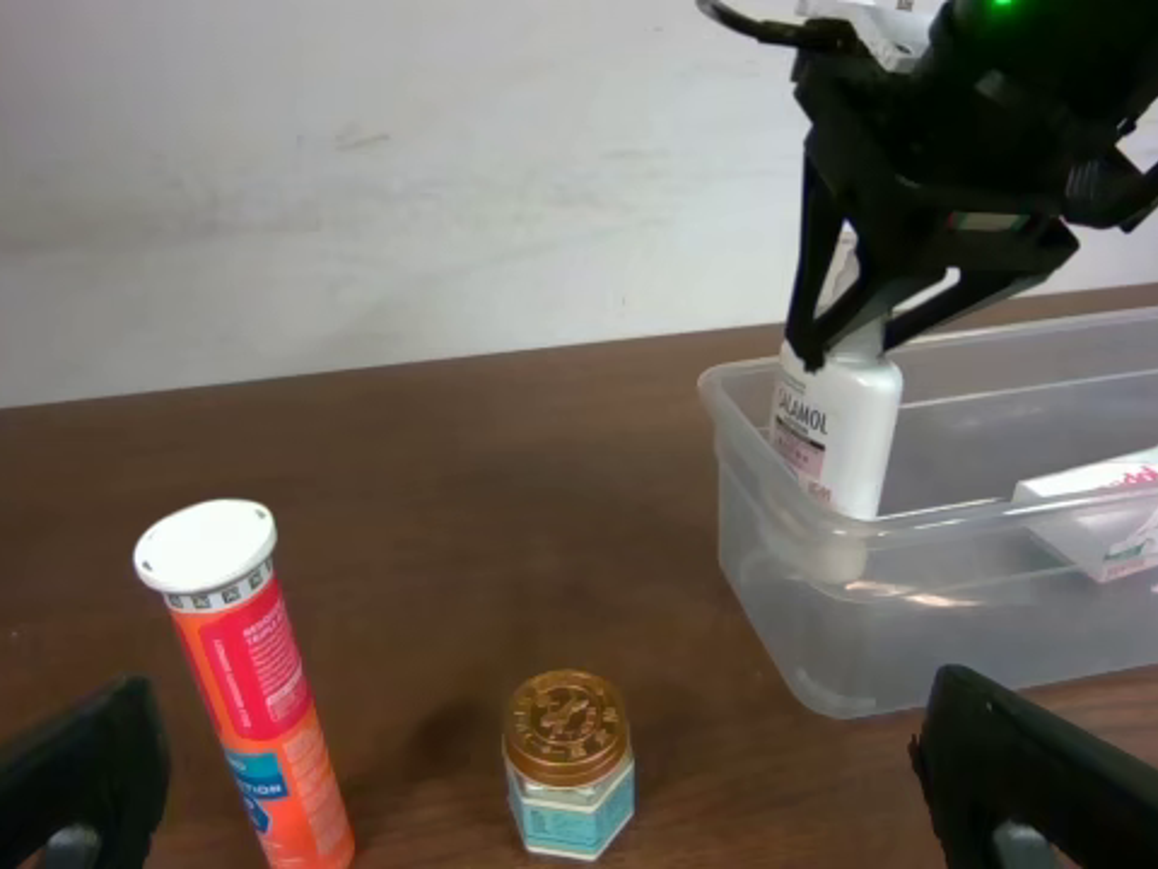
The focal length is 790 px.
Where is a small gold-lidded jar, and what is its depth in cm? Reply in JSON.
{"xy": [565, 715], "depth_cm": 24.6}
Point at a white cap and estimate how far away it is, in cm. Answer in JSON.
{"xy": [206, 544], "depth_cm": 19.7}
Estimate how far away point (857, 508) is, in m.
0.309
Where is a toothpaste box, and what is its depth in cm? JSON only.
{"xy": [1118, 541], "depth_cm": 25.7}
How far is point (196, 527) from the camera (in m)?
0.202
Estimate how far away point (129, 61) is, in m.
0.503
